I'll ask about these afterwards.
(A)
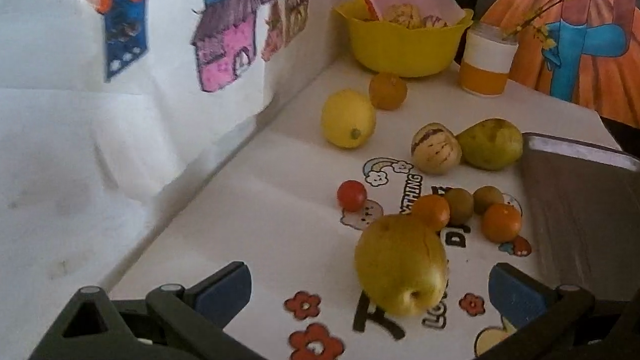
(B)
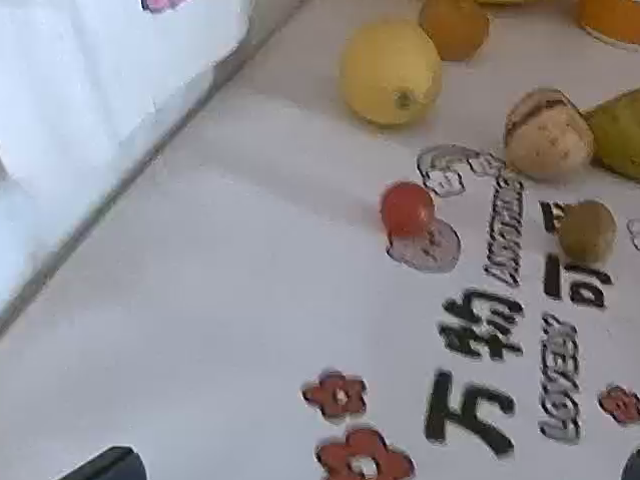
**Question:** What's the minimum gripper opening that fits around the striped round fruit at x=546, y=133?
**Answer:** 0.045 meters.

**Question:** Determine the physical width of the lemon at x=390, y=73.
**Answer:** 0.053 meters.

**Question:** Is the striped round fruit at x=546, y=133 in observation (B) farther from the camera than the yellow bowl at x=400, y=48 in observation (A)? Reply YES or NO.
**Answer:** NO.

